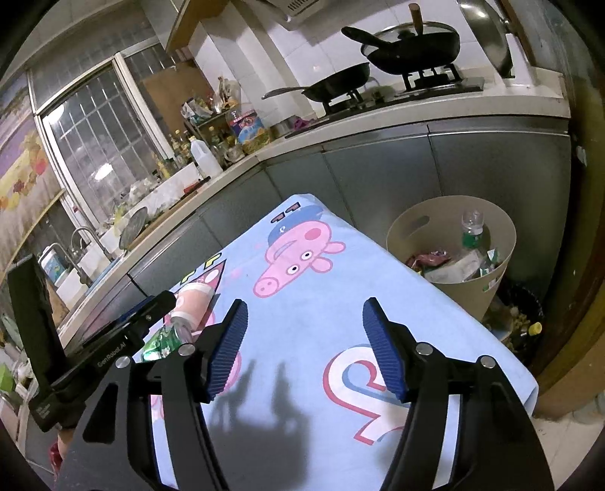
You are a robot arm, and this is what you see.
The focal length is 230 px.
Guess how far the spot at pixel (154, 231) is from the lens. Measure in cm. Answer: 77.4 centimetres
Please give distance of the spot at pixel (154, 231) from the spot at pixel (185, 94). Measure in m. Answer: 1.135 metres
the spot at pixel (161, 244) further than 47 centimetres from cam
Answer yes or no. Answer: yes
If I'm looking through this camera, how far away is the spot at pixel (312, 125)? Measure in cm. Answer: 76.1 centimetres
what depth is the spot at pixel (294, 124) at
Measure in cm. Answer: 117.3 centimetres
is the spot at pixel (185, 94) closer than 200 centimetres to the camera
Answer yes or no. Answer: yes
